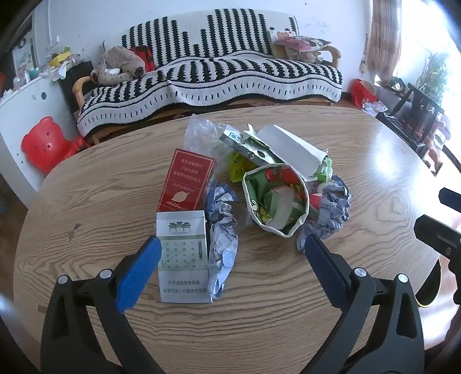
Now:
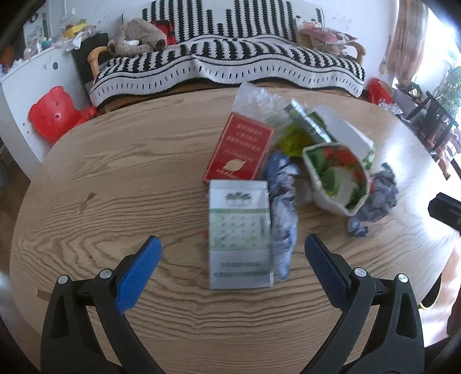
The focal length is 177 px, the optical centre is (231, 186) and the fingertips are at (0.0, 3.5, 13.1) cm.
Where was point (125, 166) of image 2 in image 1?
[103, 199]
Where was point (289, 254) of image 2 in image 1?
[224, 275]
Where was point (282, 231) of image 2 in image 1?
[216, 255]
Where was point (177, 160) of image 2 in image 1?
[143, 193]
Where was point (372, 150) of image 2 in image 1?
[324, 162]
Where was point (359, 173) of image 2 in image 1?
[302, 192]
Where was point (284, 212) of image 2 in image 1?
[221, 236]
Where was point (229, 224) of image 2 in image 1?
[172, 249]
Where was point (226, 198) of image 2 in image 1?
[169, 227]
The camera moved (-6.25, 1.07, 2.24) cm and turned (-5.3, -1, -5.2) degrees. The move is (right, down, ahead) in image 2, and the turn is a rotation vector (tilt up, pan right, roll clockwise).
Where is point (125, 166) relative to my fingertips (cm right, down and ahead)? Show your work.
Same point in image 1: (103, 199)
Lens distortion: too large to triangulate
Depth by eye ≈ 24.0 cm
Right of the camera ≈ -16.7 cm
Down from the camera ≈ -3.2 cm
From the fingertips = (right, down, depth) − fingertips = (-16.7, -3.2, 24.0) − (0.0, 3.5, 13.1) = (-16.7, -6.7, 10.9) cm
Between the fingers? no
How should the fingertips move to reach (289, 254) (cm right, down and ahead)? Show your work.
Same point in image 1: (224, 275)
Lens distortion: too large to triangulate
Depth by eye ≈ 14.2 cm
Right of the camera ≈ 5.1 cm
Down from the camera ≈ 6.0 cm
From the fingertips = (right, down, depth) − fingertips = (5.1, 6.0, 14.2) − (0.0, 3.5, 13.1) = (5.1, 2.5, 1.1) cm
Between the fingers? no
